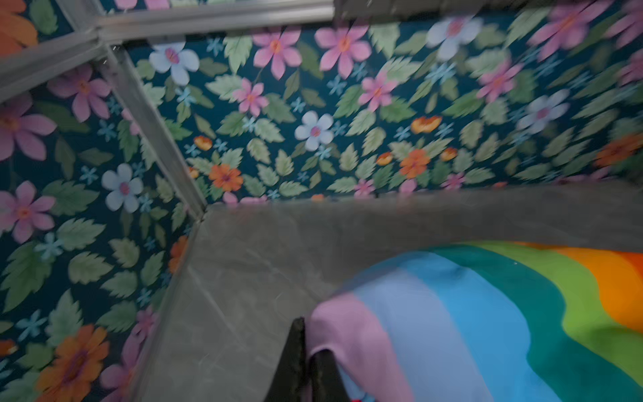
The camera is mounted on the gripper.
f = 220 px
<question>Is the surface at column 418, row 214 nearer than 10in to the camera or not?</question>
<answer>No</answer>
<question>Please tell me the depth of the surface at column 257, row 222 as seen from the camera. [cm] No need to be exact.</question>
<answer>60cm</answer>
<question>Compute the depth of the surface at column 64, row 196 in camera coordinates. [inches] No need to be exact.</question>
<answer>13in</answer>
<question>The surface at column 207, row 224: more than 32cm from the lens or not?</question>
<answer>Yes</answer>
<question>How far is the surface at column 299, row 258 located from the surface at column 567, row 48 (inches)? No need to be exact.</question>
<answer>26in</answer>
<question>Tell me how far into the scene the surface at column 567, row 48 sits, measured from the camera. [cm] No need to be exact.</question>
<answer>42cm</answer>
